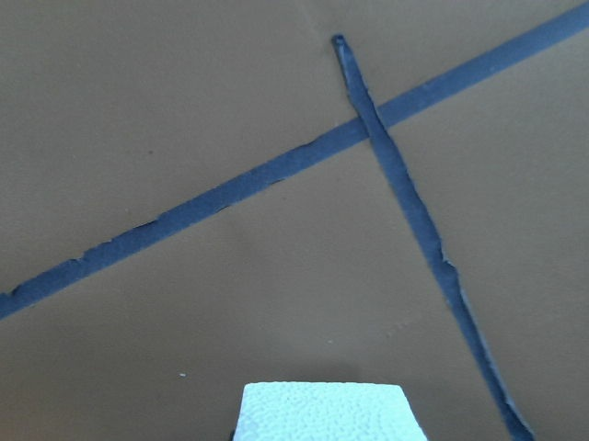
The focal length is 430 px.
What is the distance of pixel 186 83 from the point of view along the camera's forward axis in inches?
6.92

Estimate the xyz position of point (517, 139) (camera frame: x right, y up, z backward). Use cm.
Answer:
(9.3, 3.5, -17.8)

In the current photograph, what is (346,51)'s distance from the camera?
176 millimetres

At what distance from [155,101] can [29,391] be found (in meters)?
0.133

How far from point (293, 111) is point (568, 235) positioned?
127 mm

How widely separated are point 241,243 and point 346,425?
0.261 ft

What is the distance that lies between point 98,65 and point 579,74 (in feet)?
0.654

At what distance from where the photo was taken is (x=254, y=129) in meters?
0.177

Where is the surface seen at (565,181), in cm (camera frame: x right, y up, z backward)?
(11.4, 1.7, -17.9)

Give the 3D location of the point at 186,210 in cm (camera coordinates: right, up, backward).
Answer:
(-4.5, 0.5, -17.7)

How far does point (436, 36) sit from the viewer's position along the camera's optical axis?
17.6cm

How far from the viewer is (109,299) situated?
0.583 ft

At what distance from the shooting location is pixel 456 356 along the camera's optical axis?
18.0cm

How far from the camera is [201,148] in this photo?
0.176 m

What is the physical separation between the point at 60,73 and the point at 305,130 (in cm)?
10.3

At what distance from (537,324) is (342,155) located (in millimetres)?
109

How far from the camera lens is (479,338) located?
0.589 ft

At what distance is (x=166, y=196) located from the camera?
0.177m
